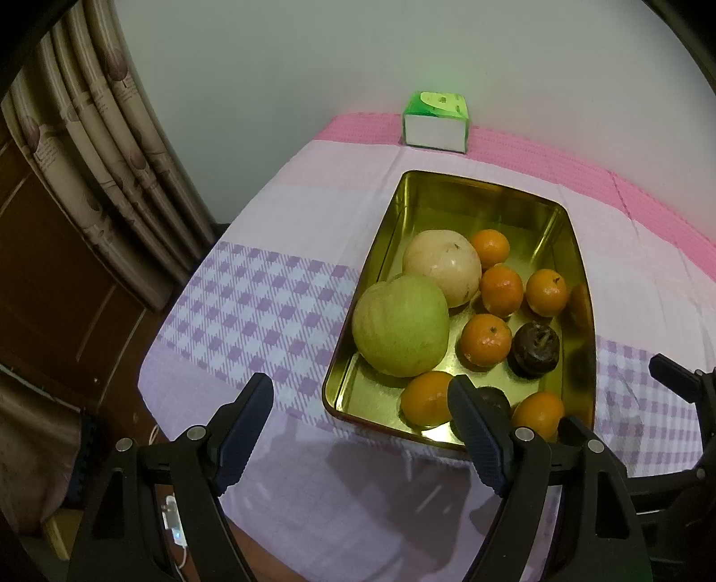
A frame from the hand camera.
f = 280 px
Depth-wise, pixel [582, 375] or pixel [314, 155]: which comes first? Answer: Pixel [582, 375] is nearer the lens.
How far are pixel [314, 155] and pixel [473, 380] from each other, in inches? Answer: Around 15.0 in.
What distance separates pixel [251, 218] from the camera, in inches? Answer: 12.5 in, roughly.
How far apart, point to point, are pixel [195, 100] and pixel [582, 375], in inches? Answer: Approximately 37.2 in.
